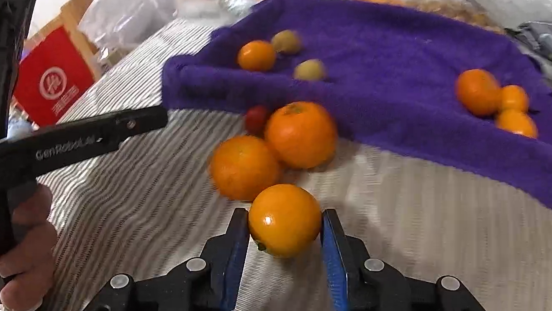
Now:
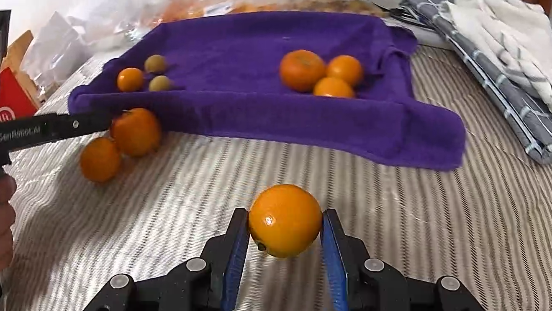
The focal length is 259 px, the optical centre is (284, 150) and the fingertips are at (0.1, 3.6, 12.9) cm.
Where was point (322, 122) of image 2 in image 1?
[519, 161]
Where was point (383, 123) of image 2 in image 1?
out of view
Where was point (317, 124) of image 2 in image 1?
[513, 161]
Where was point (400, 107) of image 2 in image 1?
out of view
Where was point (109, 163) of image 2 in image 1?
[255, 173]
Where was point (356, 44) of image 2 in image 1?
[500, 67]
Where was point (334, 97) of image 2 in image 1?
[524, 135]
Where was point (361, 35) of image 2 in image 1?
[504, 58]
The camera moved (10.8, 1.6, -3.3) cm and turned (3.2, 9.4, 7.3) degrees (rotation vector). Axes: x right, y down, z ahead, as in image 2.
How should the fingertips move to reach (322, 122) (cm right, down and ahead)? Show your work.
In image 1: (519, 161)
Lens distortion: too large to triangulate
Depth ≈ 17.4 cm
Right of the camera = (x − centre x) × depth ÷ focal length = (322 − 284) × 17.4 ÷ 259 = 2.6 cm
Down from the camera = (y − centre y) × depth ÷ focal length = (122 − 150) × 17.4 ÷ 259 = -1.9 cm
Offset = (right, down, depth) − fingertips = (2.6, -1.9, 17.4) − (0.1, 3.6, 12.9) = (2.5, -5.5, 4.5) cm
If I closed now, would that point be between the fingertips? no
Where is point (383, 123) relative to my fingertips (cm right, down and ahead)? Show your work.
In image 1: out of view, so can't triangulate
Depth ≈ 16.0 cm
Right of the camera ≈ 6.4 cm
Down from the camera ≈ -1.7 cm
Offset = (right, down, depth) − fingertips = (6.4, -1.7, 16.0) − (0.1, 3.6, 12.9) = (6.3, -5.3, 3.1) cm
If I closed now, would that point be between the fingertips? no
